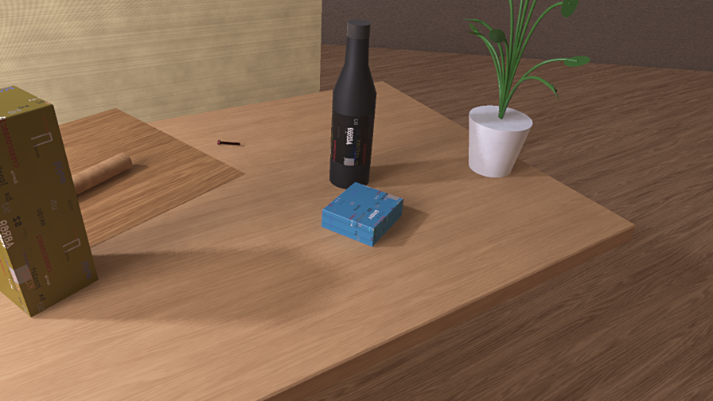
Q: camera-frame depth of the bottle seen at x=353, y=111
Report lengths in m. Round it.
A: 0.72m.
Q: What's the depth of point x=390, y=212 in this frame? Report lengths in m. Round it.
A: 0.69m.
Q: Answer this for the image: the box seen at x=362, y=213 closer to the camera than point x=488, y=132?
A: Yes.
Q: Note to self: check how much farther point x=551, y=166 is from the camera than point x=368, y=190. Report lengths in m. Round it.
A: 1.70m.
